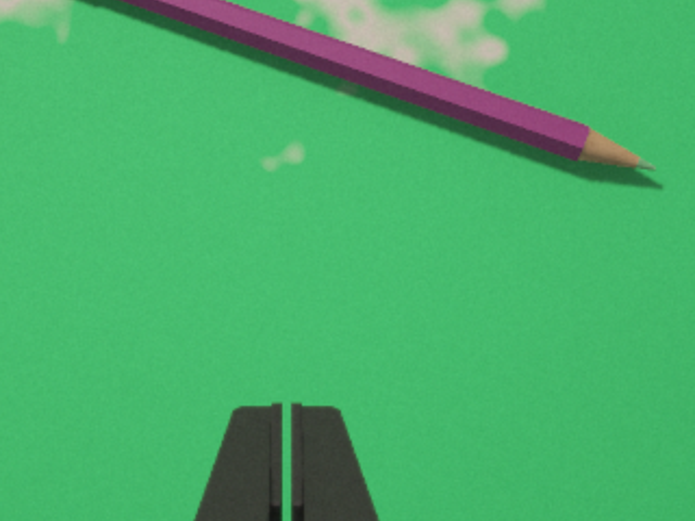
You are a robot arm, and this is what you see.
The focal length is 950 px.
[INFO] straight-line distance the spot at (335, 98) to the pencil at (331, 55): 1 centimetre.
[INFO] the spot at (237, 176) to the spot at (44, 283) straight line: 4 centimetres.
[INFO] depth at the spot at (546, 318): 18 centimetres.
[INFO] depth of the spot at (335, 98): 18 centimetres.
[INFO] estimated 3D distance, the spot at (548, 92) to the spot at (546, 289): 4 centimetres.
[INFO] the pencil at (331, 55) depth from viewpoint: 18 centimetres.
